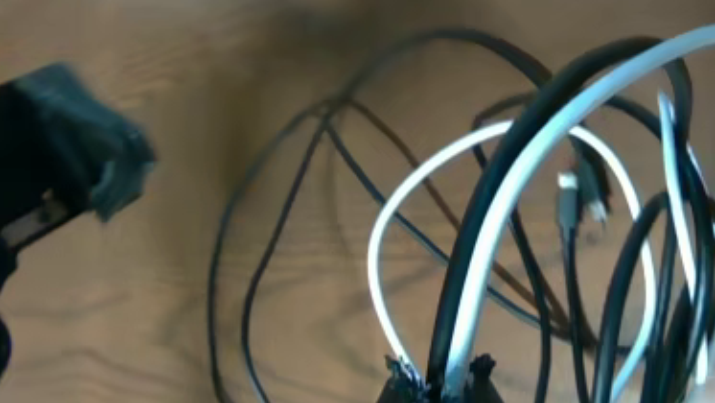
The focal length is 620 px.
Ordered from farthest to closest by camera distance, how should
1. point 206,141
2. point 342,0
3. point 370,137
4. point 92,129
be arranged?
point 206,141 → point 342,0 → point 370,137 → point 92,129

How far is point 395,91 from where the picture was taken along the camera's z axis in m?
0.373

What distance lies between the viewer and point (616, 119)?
27.5 cm

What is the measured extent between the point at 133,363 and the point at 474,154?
399 mm

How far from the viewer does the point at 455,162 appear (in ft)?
1.109

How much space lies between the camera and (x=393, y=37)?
0.377 metres

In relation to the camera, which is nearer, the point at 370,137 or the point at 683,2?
the point at 683,2

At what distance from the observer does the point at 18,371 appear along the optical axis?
2.512ft

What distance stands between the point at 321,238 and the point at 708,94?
9.75 inches

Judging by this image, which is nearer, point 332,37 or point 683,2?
point 683,2

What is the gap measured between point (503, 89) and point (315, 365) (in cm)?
21.3

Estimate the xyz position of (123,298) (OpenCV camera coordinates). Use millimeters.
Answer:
(-213, 89, 598)

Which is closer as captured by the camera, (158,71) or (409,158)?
(409,158)

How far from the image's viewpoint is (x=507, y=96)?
1.040 ft

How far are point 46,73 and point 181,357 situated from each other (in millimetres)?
319

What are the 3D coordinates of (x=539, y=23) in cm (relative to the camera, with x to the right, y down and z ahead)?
(9.2, -9.0, 30.6)

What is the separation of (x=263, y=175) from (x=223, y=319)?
0.116 meters

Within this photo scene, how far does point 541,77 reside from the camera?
0.303m

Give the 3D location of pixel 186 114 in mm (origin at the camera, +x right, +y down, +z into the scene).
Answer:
(-142, -74, 540)

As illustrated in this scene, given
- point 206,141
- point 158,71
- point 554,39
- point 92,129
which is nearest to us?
point 92,129

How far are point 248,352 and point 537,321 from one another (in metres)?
0.238

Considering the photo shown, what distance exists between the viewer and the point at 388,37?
15.01 inches

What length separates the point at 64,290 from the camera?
692 millimetres
